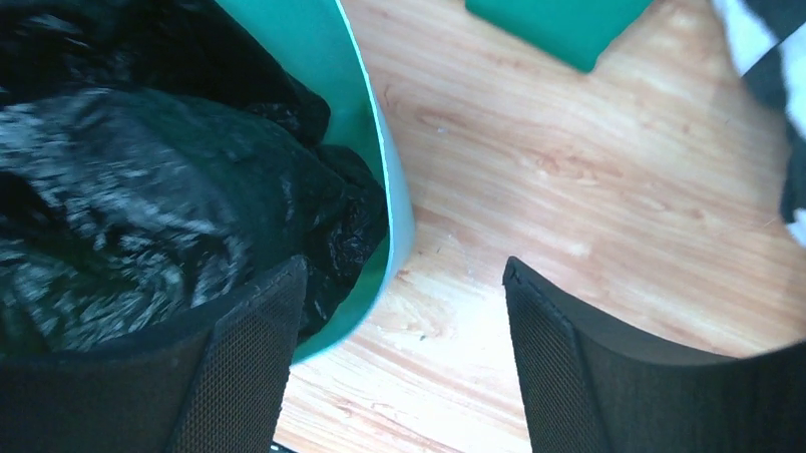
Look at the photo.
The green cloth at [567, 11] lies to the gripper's right.
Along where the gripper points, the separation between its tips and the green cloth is 31.3 centimeters.
